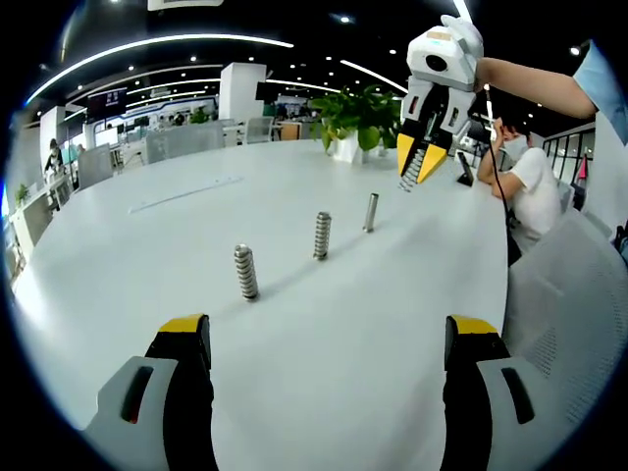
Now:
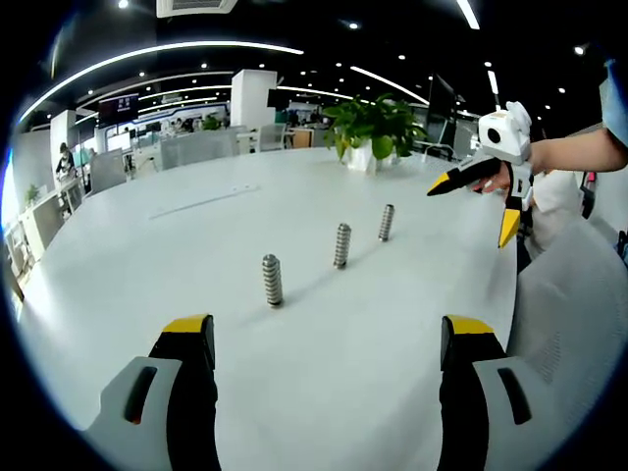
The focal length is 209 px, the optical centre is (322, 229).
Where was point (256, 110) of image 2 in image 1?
[244, 103]
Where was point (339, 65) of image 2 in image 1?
[328, 58]
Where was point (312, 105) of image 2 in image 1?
[301, 99]
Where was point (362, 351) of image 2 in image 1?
[344, 348]
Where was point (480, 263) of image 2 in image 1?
[470, 255]
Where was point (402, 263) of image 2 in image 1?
[388, 254]
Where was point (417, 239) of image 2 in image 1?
[404, 230]
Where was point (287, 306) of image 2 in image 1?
[263, 299]
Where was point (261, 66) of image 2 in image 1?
[250, 59]
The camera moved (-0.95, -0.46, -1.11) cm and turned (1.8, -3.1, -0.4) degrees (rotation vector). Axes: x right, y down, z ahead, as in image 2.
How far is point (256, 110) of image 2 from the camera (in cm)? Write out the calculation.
Match in image 1: (244, 103)
Lens distortion: too large to triangulate
Depth by eye ≈ 425.8 cm
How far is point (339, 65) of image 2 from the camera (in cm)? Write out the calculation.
Match in image 1: (328, 58)
Lens distortion: too large to triangulate
Depth by eye ≈ 419.0 cm
